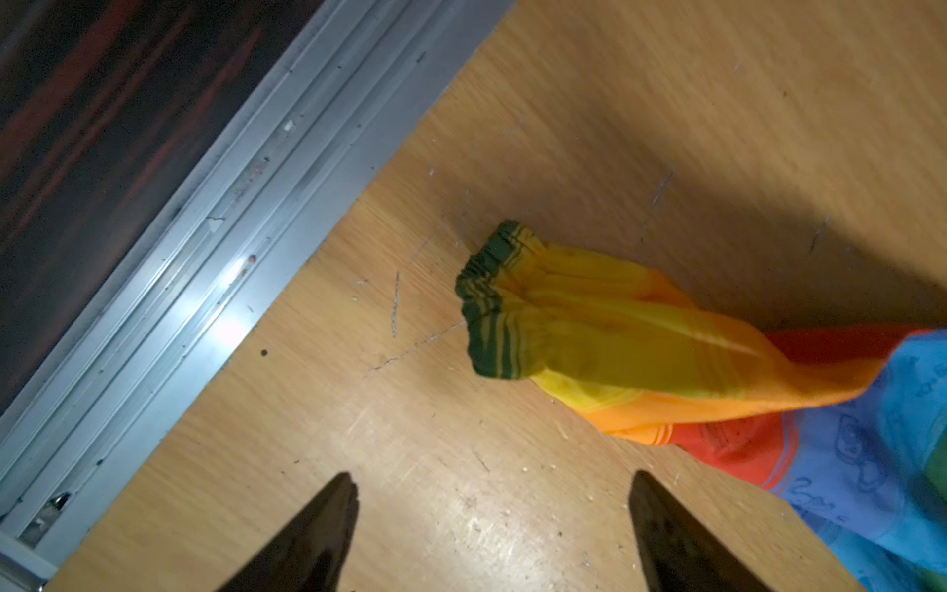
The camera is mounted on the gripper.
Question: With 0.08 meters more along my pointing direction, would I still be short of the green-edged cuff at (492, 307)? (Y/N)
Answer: N.

